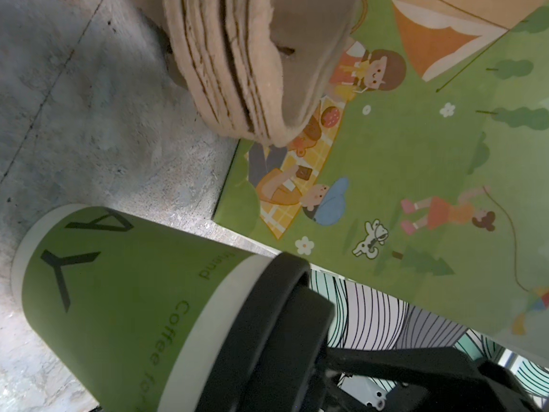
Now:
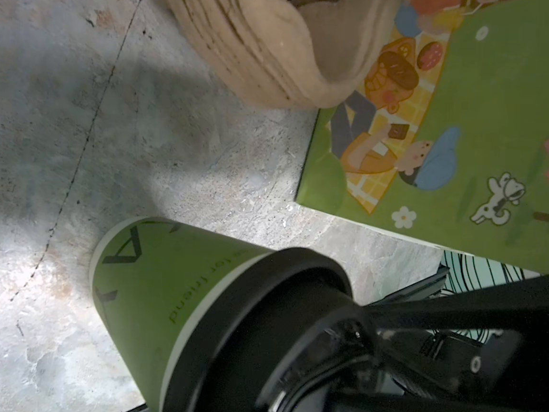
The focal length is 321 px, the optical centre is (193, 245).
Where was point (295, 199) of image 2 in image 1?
[212, 218]
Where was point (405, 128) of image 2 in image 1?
[309, 171]
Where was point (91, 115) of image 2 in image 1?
[39, 99]
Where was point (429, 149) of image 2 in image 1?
[326, 192]
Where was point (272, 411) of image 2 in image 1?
moved
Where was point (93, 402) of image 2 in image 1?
out of view
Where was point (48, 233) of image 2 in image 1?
out of view
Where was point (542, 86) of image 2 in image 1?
[401, 159]
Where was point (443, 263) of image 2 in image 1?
hidden
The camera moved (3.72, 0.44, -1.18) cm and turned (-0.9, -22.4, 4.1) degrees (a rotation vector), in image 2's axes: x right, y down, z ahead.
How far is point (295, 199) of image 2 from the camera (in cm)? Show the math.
Match in image 1: (212, 218)
Lens distortion: small
Without the rotation = (212, 218) rotated by (0.9, 22.4, -4.1) degrees = (346, 203)
Shift in x = 346 - 295 = 51 px
Pixels from centre = 346 - 193 = 153 px
Depth = (focal length × move right - pixels from centre × move ahead) / shift = (321 × 3.72 - 153 × (-1.18)) / 51 = (1194.12 - (-180.54)) / 51 = 1374.66 / 51 = 27.0 cm
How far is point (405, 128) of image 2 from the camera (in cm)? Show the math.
Match in image 1: (309, 171)
Lens distortion: small, but non-square pixels can throw off triangulation
Estimated depth ≈ 21.0 cm
